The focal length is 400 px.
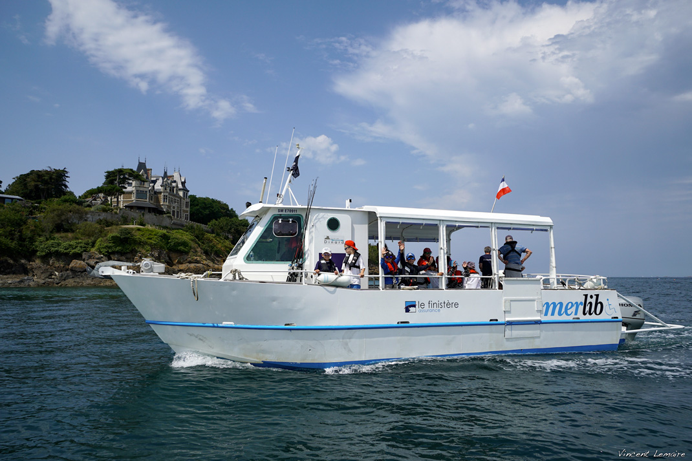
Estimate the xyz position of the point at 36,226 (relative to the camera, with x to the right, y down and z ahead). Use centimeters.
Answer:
(-3500, -44, 4509)

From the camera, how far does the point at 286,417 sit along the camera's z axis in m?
5.72

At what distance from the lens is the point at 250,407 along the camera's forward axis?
239 inches

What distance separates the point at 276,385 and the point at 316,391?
76 cm

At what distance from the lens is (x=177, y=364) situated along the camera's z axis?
8125mm

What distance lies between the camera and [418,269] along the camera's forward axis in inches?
359

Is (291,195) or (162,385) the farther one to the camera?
(291,195)

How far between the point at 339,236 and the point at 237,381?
354 centimetres

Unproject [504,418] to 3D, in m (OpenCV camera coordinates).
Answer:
(2.33, 2.76, 5.86)

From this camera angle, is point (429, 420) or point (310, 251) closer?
point (429, 420)

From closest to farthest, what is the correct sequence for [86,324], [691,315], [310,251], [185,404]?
[185,404] < [310,251] < [86,324] < [691,315]

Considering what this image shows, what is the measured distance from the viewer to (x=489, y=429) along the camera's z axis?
17.9ft

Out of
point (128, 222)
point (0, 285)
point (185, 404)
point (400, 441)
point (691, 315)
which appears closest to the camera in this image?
point (400, 441)

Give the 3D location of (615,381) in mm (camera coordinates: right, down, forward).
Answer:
(5281, 2954, 7816)

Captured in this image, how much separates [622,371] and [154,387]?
30.8ft

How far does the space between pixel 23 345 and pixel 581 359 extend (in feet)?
47.5

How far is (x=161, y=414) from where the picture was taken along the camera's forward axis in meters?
5.86

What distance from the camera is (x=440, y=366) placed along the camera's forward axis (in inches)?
318

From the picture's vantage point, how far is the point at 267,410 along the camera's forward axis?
5949mm

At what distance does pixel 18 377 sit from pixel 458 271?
9.50 metres

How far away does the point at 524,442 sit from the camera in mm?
5121

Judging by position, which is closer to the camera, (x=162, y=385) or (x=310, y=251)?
(x=162, y=385)

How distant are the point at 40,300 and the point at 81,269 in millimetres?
19584
